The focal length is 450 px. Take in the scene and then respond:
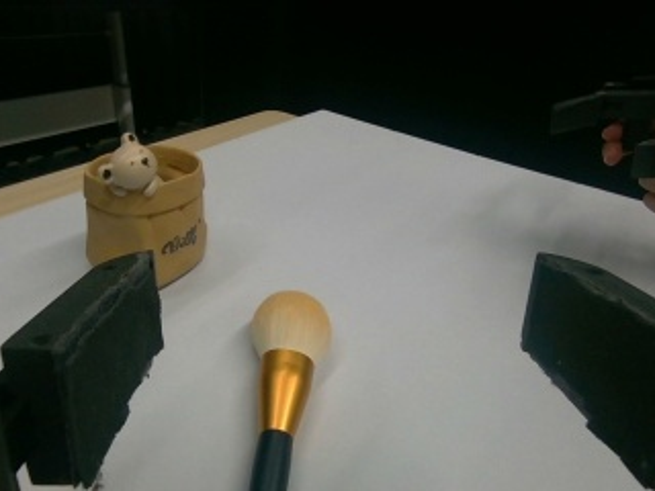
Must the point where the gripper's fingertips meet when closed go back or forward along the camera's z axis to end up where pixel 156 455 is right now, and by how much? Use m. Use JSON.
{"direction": "forward", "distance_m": 0.093}

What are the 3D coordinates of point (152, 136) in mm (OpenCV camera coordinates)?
(-943, -590, 2341)

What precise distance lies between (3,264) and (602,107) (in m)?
0.479

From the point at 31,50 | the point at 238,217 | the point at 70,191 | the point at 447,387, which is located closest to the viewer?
the point at 447,387

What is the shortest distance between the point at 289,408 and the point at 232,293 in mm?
117

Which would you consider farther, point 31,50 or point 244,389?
point 31,50

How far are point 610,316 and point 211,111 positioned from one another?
165.7 cm

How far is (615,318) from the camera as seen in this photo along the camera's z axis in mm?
79

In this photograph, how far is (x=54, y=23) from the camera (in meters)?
1.587

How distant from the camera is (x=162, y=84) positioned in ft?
7.542

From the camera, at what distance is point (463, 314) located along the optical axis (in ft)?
1.074

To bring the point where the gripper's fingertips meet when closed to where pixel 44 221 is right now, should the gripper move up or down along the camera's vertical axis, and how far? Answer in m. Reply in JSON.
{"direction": "up", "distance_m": 0.027}

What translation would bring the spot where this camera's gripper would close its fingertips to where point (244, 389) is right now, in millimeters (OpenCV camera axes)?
(-50, 73, 132)

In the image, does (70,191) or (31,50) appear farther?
(31,50)

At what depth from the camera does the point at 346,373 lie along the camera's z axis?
0.266 metres

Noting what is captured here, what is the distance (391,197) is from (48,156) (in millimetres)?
2070

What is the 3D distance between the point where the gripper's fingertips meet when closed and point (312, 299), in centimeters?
15.7

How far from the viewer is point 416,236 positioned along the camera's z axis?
1.352ft

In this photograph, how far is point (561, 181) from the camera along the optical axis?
1.838ft

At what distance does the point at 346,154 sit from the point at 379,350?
1.070ft

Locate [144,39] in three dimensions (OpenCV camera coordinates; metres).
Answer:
(-0.892, -1.002, 2.108)

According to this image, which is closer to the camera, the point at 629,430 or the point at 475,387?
the point at 629,430

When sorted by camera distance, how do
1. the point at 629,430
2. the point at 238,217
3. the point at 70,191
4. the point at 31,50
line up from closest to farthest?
the point at 629,430 < the point at 238,217 < the point at 70,191 < the point at 31,50

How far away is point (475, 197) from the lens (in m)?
0.497

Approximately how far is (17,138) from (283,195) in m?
1.575

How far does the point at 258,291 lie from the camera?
0.317m

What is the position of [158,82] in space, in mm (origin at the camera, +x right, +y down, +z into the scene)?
(-882, -850, 2270)
